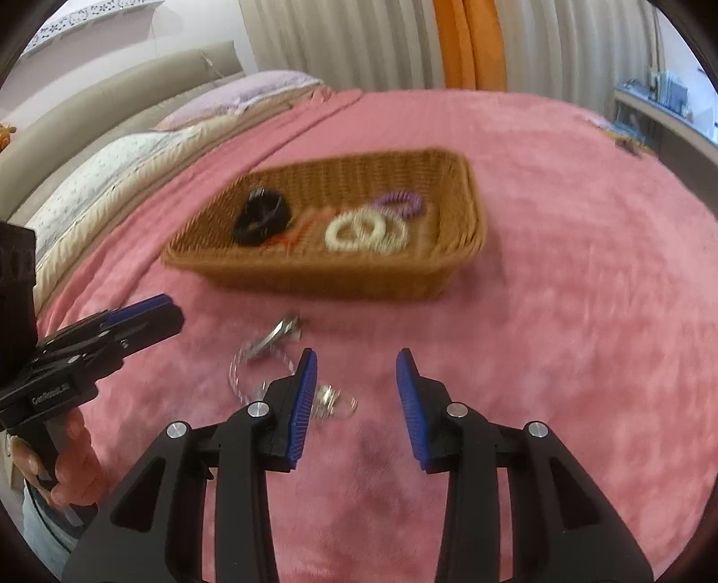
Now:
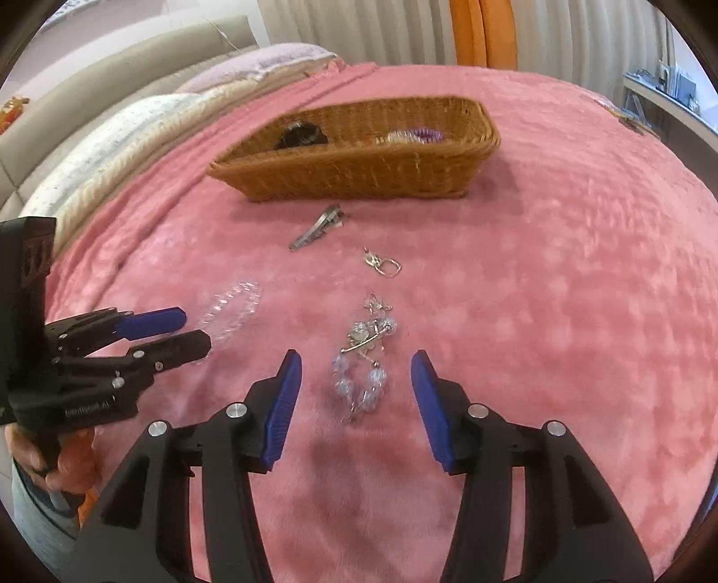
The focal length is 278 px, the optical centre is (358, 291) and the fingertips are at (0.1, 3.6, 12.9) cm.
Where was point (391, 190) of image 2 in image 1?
[356, 293]
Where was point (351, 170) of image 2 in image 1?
[310, 277]
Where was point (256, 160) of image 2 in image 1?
[209, 257]
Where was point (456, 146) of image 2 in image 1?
[427, 261]
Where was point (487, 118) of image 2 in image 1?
[472, 193]
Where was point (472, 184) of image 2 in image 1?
[451, 279]
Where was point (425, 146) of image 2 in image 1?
[391, 263]
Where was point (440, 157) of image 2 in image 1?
[407, 275]
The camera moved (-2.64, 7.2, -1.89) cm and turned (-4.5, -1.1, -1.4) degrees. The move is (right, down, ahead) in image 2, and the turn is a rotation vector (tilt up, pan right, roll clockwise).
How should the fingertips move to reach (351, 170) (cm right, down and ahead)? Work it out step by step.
In image 1: (310, 277)
Lens distortion: too large to triangulate
Estimated depth ≈ 21.0 cm
Right of the camera ≈ -0.5 cm
Down from the camera ≈ -9.9 cm
From the fingertips = (right, down, depth) - fingertips = (-0.5, -9.9, 21.0) - (0.1, 3.6, 12.9) = (-0.6, -13.5, 8.1) cm
Would closing now pinch that exact spot? no
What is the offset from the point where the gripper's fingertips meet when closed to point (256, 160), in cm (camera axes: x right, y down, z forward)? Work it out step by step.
In image 1: (209, 257)
Lens distortion: too large to triangulate
Estimated depth ≈ 21.5 cm
Right of the camera ≈ -9.0 cm
Down from the camera ≈ -11.7 cm
From the fingertips = (right, down, depth) - fingertips = (-9.0, -11.7, 21.5) - (0.1, 3.6, 12.9) = (-9.1, -15.3, 8.6) cm
Would closing now pinch that exact spot? no
